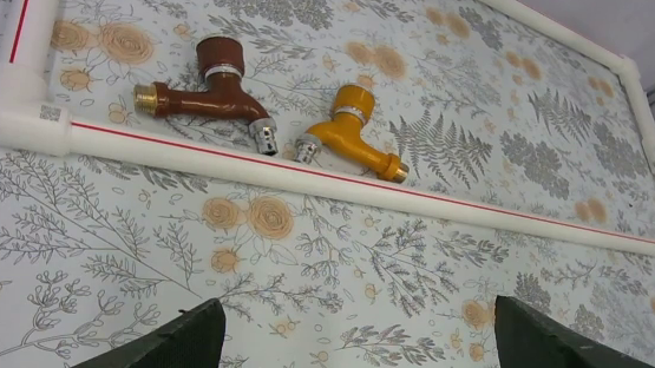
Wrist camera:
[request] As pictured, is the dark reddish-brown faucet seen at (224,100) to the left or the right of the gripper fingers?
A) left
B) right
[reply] A
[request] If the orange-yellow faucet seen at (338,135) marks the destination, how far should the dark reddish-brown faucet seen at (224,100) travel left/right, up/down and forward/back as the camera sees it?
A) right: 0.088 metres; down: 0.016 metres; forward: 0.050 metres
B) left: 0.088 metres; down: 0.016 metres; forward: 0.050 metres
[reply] A
